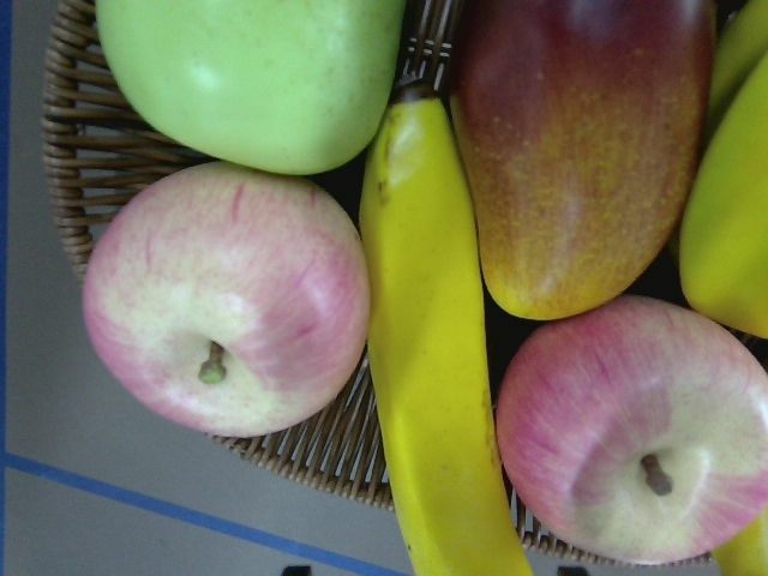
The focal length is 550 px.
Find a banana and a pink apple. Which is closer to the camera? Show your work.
Banana: at (427, 359), depth ≈ 16.5 cm
Pink apple: at (233, 263), depth ≈ 13.6 cm
Comparison: 13.6 < 16.5
Answer: pink apple
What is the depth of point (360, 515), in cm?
27.1
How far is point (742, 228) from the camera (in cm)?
13.3
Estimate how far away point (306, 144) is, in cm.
14.1
